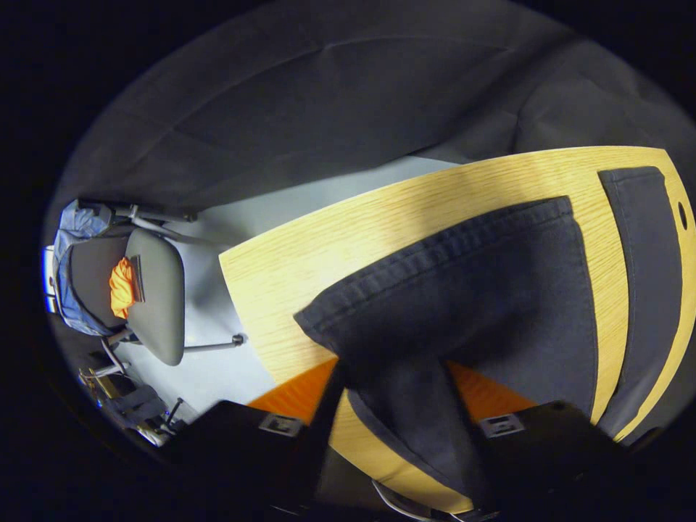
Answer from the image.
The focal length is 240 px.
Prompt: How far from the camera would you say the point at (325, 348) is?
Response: 12.9 cm

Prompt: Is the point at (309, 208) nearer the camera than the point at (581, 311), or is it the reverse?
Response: the point at (581, 311)

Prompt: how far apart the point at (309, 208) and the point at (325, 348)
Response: 88.7 cm

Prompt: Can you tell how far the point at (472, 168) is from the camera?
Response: 10.9 cm

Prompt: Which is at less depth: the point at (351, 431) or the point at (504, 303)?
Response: the point at (504, 303)

